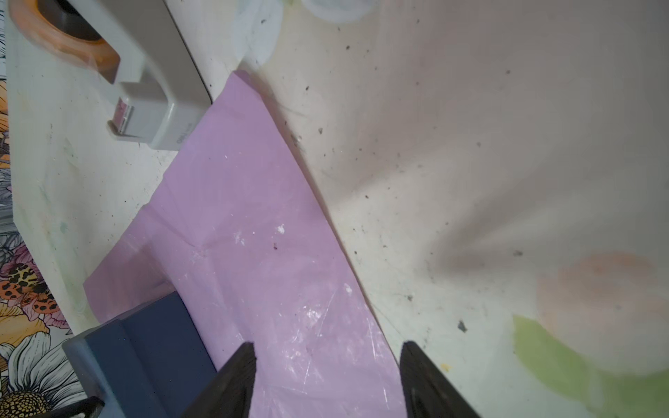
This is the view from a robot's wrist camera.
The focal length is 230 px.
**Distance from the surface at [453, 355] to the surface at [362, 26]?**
0.152 m

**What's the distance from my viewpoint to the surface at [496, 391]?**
0.114 m

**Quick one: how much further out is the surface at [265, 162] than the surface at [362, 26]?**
0.042 m

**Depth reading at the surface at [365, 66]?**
0.104 m

